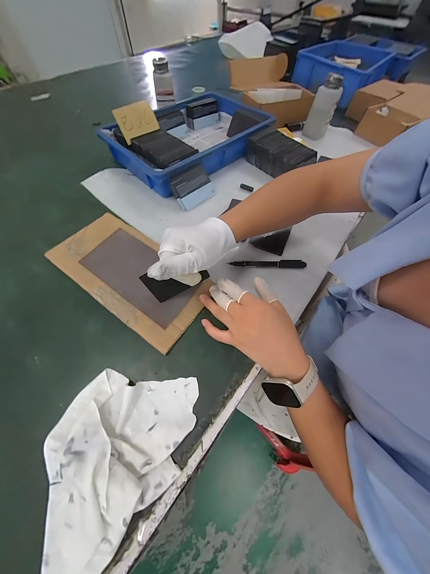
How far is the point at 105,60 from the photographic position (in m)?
1.58

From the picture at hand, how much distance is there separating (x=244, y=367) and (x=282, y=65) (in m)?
0.88

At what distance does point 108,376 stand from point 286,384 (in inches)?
8.58

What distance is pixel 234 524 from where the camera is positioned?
70.9cm

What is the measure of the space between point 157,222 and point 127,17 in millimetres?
1970

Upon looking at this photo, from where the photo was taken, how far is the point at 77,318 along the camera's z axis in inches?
11.36

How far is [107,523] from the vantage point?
17.5 cm

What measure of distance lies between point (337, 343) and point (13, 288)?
472 millimetres

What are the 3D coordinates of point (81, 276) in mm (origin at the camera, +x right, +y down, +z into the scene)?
(-215, -16, 316)

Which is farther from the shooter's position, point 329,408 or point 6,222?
point 6,222

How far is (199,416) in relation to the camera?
0.766 ft

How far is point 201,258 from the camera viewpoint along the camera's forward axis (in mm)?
225

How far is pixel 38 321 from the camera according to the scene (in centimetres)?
28.9

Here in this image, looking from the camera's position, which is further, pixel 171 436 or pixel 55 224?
pixel 55 224

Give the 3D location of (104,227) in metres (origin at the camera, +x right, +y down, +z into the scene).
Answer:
(-0.209, -0.112, 0.373)

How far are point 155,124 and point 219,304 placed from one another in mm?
466

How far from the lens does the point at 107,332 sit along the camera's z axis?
0.907 ft

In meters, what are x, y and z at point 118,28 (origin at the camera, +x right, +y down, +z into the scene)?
(-0.653, -1.743, 1.327)

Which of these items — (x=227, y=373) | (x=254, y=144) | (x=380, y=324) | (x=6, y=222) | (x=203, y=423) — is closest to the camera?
(x=380, y=324)

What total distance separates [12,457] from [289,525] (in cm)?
97.3

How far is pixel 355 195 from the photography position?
0.880 feet

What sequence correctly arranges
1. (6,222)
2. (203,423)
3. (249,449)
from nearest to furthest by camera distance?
(203,423)
(6,222)
(249,449)

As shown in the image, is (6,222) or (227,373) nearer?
(227,373)
